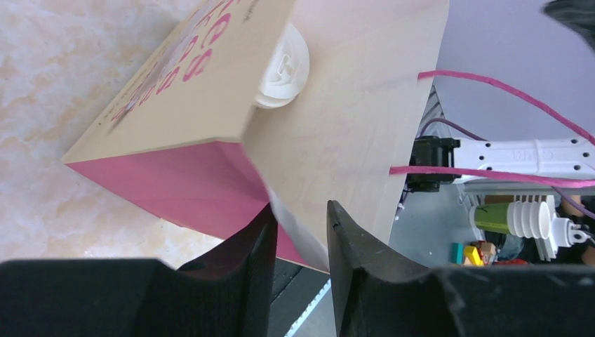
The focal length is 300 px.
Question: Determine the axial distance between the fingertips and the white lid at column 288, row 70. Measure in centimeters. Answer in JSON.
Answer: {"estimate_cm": 17.0}

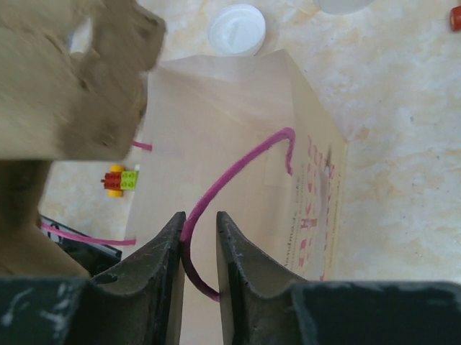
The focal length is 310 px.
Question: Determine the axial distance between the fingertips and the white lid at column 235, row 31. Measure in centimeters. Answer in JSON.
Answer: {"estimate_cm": 41.8}

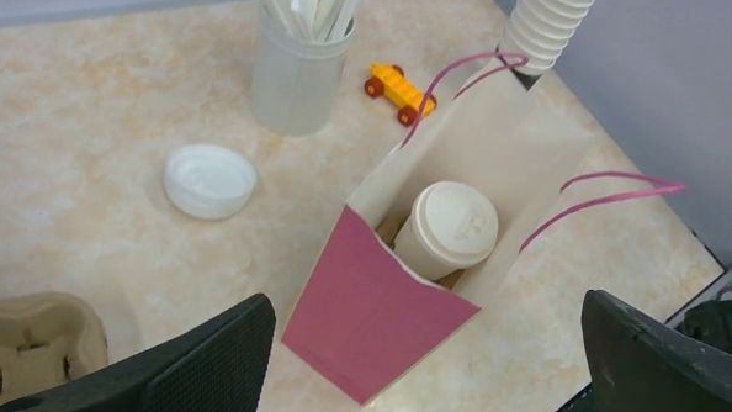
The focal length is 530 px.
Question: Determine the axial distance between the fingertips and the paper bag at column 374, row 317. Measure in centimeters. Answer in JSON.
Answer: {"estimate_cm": 12.4}

